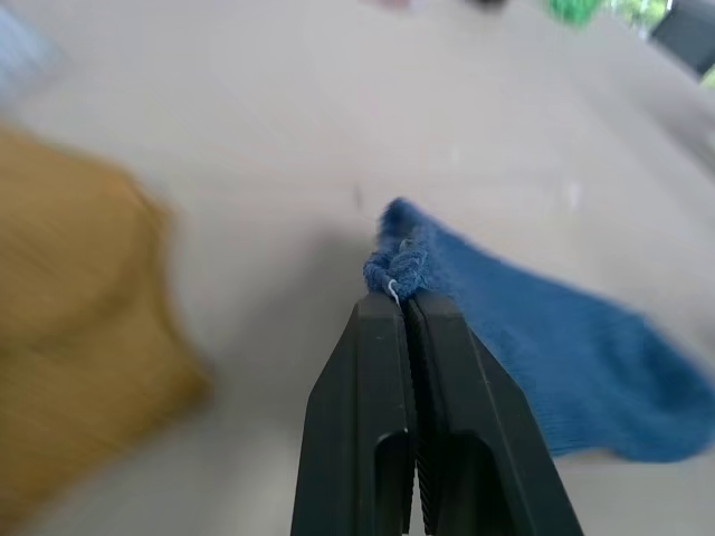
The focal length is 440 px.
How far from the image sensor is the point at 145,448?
103mm

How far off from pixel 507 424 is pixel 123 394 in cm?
8.9

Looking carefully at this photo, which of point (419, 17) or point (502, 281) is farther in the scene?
point (419, 17)

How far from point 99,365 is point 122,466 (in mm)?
24

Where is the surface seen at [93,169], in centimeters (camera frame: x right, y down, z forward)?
(-7.8, -3.0, 12.8)

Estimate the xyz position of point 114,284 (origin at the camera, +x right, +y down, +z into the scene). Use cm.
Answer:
(-6.3, 0.3, 11.4)

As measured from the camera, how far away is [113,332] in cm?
10.9

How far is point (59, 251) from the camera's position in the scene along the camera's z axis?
11.0 cm

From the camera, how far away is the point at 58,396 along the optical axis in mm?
97

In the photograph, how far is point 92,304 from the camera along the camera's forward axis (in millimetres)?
108

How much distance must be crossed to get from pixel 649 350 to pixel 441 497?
0.554 ft

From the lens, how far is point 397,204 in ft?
0.481

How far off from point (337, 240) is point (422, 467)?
10.8 cm

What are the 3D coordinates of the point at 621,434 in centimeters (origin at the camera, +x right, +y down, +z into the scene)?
(9.6, 5.9, 15.7)

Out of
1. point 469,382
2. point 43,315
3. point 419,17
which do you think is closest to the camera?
point 469,382

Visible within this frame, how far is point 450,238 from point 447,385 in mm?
124

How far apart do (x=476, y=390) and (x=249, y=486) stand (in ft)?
0.229

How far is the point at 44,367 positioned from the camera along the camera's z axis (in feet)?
0.322

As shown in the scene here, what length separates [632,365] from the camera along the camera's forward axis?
0.596 feet

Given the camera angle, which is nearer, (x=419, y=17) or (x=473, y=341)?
(x=473, y=341)

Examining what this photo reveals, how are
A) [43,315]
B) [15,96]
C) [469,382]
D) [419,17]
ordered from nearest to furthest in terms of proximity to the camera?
1. [469,382]
2. [43,315]
3. [15,96]
4. [419,17]

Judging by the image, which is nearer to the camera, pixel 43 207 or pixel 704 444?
pixel 43 207

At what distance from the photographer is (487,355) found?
0.072 meters
